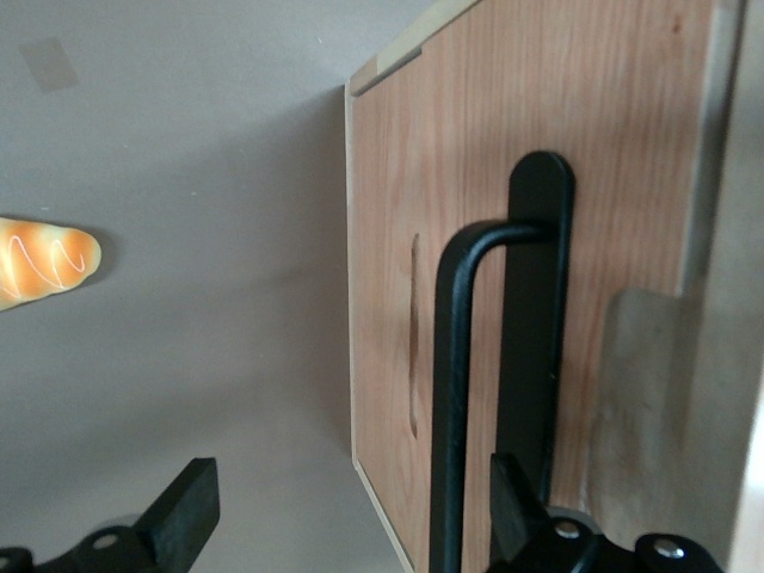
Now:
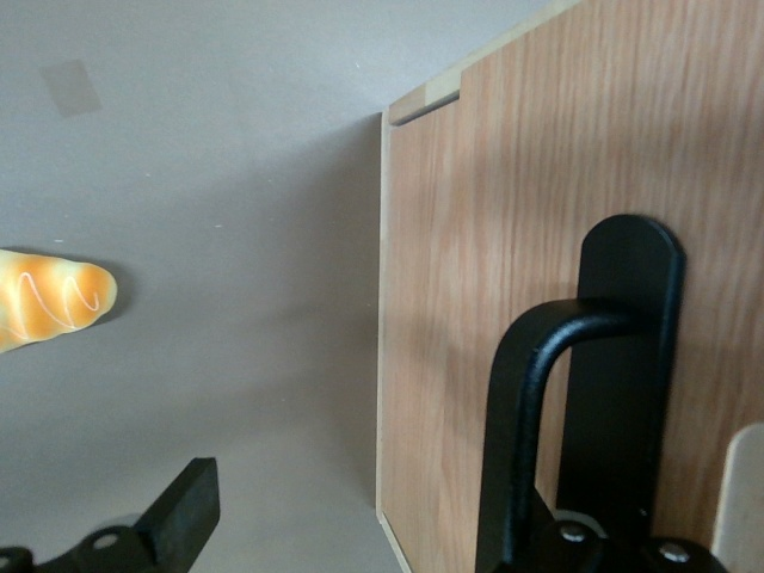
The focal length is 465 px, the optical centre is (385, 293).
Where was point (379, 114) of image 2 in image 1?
[341, 86]
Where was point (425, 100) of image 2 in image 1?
[377, 70]
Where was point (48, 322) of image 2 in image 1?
[38, 282]
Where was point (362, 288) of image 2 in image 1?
[331, 250]
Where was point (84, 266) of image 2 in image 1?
[69, 231]
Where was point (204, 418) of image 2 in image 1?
[188, 373]
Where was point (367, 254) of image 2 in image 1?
[335, 219]
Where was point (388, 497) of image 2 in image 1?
[361, 442]
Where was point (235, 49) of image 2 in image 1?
[203, 26]
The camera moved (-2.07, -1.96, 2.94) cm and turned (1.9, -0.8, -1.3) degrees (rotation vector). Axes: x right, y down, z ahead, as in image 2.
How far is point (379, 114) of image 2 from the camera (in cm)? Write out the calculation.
In image 1: (341, 86)
Lens distortion: small
With the camera's turn undone = (341, 86) rotated by (-1.9, 0.8, 1.3) degrees = (353, 104)
Parallax in x = 353 − 379 = -26 px
Pixels from centre = 353 − 385 = -32 px
Depth = (focal length × move right − pixels from centre × move ahead) / parallax = (465 × (-2.07) − (-32) × 2.94) / (-26) = (-962.55 − (-94.08)) / (-26) = -868.47 / (-26) = 33.4 cm
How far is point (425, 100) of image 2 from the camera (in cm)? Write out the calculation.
In image 1: (377, 70)
Lens distortion: small
With the camera's turn undone = (377, 70) rotated by (-1.9, 0.8, 1.3) degrees = (388, 89)
Parallax in x = 388 − 425 = -37 px
Pixels from centre = 388 − 385 = 3 px
Depth = (focal length × move right − pixels from centre × move ahead) / parallax = (465 × (-2.07) − 3 × 2.94) / (-37) = (-962.55 − 8.82) / (-37) = -971.37 / (-37) = 26.3 cm
